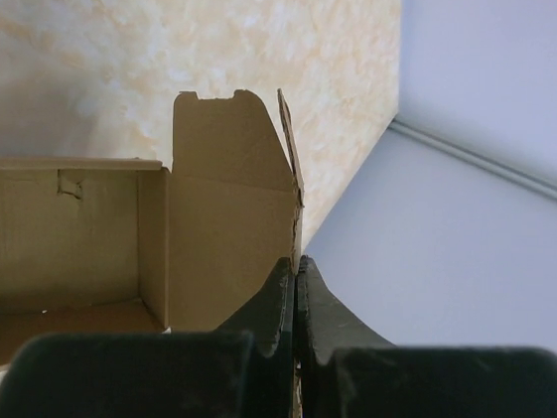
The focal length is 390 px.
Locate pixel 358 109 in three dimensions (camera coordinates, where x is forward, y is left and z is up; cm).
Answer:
(67.4, -14.1, 17.3)

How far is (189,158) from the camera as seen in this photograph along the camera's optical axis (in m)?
0.213

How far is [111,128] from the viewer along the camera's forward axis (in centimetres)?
30.4

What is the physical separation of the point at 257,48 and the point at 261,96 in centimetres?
5.8

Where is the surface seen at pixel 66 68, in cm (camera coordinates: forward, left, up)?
(25.6, 13.8, 9.2)

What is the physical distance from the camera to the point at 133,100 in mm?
308

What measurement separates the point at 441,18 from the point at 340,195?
0.365 m

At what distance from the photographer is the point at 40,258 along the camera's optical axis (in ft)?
0.824

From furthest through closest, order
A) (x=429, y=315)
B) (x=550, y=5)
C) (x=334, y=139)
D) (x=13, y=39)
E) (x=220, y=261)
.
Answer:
(x=429, y=315), (x=334, y=139), (x=550, y=5), (x=13, y=39), (x=220, y=261)

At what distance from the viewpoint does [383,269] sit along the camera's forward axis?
0.793m

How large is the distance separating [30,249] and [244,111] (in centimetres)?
17.3

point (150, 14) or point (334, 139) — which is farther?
point (334, 139)

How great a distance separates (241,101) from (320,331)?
0.124 metres

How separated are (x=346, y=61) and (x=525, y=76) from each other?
11.67 inches

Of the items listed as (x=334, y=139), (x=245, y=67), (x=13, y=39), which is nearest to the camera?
(x=13, y=39)

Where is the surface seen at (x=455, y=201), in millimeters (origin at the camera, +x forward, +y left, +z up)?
(813, -378, 17)

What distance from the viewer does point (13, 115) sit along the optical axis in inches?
9.63

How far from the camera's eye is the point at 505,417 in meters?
0.029

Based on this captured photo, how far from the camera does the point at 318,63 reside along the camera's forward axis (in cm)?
49.5

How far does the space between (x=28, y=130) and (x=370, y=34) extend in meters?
0.487

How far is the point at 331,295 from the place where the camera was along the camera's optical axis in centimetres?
10.0

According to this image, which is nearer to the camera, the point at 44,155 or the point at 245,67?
the point at 44,155

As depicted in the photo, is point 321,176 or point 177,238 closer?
point 177,238
